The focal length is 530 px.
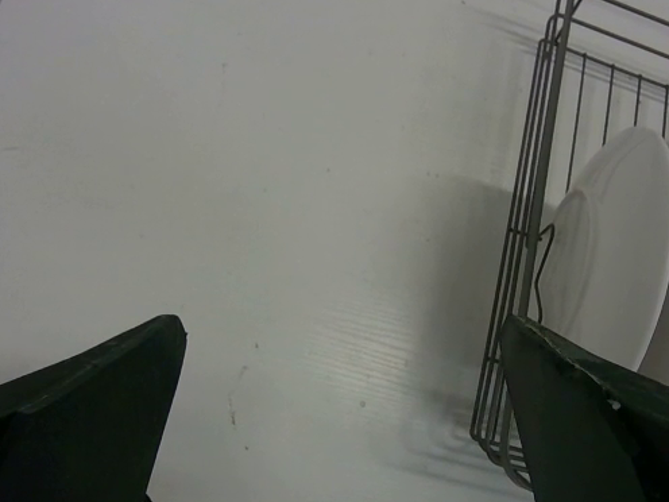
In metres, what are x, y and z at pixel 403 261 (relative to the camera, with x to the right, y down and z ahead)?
(0.056, 0.008, 0.419)

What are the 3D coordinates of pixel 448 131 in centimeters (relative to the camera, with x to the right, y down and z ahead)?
(9.8, -10.2, 45.2)

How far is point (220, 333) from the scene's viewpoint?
386mm

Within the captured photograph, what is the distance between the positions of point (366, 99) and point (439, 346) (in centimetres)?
21.3

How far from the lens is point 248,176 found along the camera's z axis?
0.42m

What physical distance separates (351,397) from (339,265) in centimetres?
10.1

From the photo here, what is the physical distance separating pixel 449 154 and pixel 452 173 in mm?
17

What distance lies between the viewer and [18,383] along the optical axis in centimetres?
9.7

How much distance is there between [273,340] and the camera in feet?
1.28

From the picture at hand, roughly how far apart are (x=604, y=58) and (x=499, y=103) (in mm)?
127

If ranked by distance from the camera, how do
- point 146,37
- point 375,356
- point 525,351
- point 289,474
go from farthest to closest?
point 146,37 → point 375,356 → point 289,474 → point 525,351

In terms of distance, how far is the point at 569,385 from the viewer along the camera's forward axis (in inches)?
3.83

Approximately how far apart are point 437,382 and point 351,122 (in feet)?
0.73

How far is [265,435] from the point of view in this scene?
37.3 centimetres

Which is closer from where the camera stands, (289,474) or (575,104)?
(289,474)

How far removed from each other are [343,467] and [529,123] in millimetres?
330

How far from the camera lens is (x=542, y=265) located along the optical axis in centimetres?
36.6

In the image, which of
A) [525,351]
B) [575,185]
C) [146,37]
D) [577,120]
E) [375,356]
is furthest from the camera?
[577,120]

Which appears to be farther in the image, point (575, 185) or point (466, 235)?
point (466, 235)

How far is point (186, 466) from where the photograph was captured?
36.1 cm

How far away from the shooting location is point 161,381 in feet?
0.44

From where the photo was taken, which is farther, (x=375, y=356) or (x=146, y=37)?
(x=146, y=37)

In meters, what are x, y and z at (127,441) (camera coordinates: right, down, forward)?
(-0.045, 0.042, 0.115)
